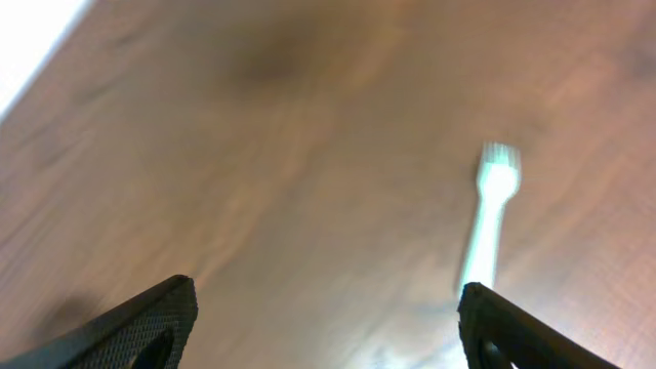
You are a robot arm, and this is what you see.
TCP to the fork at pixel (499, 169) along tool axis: 22.8 centimeters
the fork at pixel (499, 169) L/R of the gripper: right
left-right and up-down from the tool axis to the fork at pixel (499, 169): right 16.9 centimeters and down 5.1 centimeters
